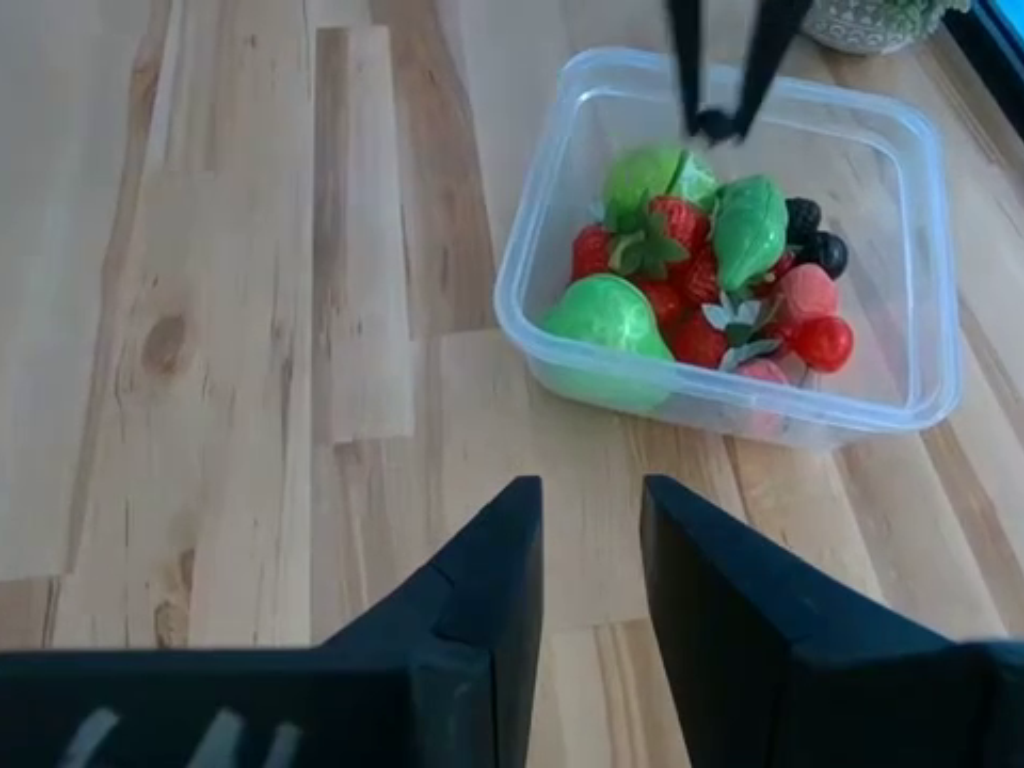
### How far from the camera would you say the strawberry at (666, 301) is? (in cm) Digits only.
30.4

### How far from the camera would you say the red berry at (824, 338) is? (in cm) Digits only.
30.6

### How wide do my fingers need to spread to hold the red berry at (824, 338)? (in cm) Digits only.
2.5

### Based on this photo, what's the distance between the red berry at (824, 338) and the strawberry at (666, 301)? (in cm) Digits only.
7.2

